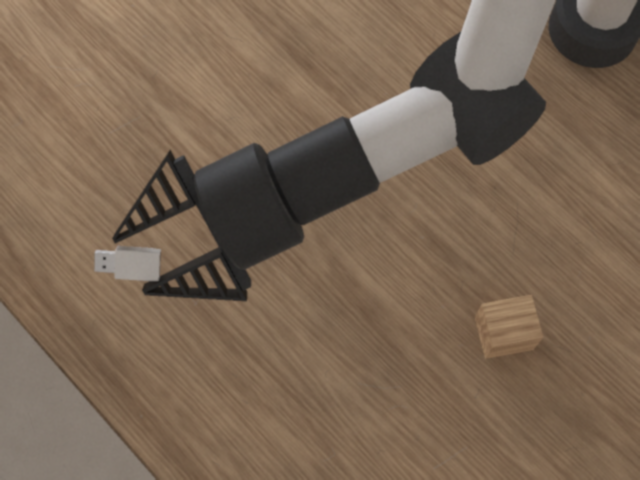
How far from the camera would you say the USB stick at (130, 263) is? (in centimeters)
59.1 centimeters
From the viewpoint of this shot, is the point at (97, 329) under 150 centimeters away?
yes
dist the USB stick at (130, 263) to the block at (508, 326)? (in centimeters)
25.2 centimeters
